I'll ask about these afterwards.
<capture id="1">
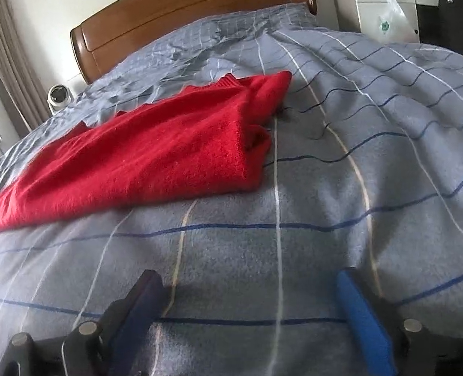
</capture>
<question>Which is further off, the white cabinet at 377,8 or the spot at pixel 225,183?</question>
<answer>white cabinet at 377,8</answer>
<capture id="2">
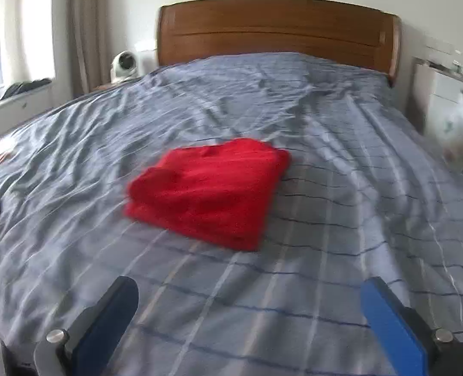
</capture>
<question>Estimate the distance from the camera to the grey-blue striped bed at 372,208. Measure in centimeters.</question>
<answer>33.3</answer>
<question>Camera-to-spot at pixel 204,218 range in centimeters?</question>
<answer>28.6</answer>
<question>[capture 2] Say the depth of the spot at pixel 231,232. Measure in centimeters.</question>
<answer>27.5</answer>
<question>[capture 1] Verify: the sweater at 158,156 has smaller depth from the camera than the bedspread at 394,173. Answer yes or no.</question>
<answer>No</answer>
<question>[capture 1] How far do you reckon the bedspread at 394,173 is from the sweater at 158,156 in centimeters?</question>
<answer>13.9</answer>
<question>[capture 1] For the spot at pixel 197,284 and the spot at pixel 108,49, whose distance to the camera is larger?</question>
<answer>spot at pixel 108,49</answer>
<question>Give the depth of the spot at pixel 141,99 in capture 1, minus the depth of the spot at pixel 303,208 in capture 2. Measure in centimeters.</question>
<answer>7.9</answer>
